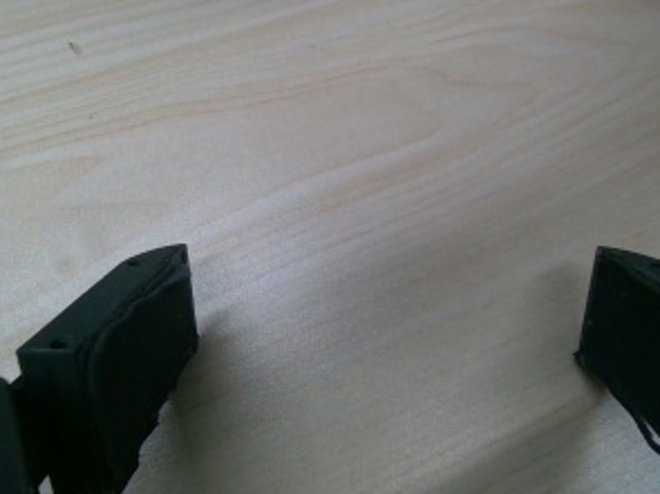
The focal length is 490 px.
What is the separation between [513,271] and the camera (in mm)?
111

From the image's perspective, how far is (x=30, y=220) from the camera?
12.2cm

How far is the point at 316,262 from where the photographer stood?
0.374 feet

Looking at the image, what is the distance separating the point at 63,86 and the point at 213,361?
0.316 ft

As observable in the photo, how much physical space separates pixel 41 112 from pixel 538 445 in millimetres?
151

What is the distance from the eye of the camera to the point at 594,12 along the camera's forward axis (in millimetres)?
151

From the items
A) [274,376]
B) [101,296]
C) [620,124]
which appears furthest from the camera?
[620,124]

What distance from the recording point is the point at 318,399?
0.326ft

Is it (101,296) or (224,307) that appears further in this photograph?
(224,307)

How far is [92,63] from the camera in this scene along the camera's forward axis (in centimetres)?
14.7

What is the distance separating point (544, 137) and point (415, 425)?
0.083m

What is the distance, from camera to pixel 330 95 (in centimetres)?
13.8

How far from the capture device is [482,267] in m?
0.112

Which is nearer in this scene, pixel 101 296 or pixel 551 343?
pixel 101 296

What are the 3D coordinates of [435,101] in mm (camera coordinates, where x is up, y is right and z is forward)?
(41, 30, 136)

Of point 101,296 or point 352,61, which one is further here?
point 352,61

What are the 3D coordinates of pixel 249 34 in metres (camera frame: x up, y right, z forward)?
(0.065, -0.025, 0.151)

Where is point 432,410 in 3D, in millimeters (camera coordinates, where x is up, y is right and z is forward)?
(-33, 21, 98)

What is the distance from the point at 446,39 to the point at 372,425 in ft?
0.377

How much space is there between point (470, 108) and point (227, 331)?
8.8 cm

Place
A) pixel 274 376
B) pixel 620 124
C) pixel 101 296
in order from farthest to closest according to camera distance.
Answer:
pixel 620 124, pixel 274 376, pixel 101 296

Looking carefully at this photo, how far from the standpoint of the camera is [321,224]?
11.8 centimetres

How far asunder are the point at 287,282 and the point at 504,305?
49mm
